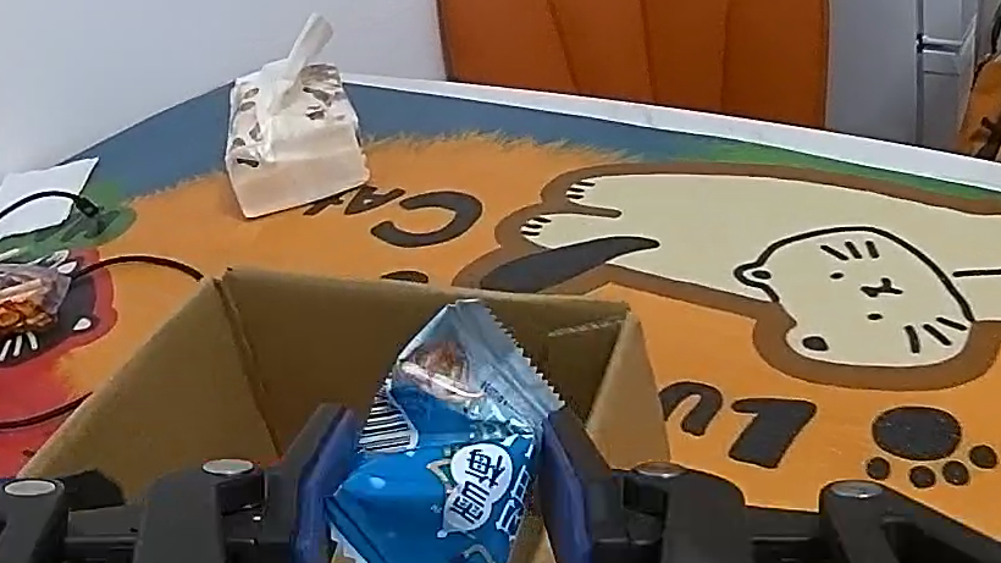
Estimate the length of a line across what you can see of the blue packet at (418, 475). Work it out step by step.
Real size ≈ 2.5 cm
Opposite edges: (358, 457), (525, 508)
Size in pixels = √((525 - 358)² + (508 - 457)²) = 175 px
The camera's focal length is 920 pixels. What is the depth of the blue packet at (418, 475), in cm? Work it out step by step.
Depth = focal length × real size / size in pixels = 920 × 2.5 / 175 = 13.1 cm
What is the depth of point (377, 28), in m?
1.060
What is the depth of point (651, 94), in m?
1.125
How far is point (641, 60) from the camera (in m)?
1.114
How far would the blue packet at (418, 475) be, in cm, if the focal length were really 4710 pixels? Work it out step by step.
Depth = focal length × real size / size in pixels = 4710 × 2.5 / 175 = 67.3 cm
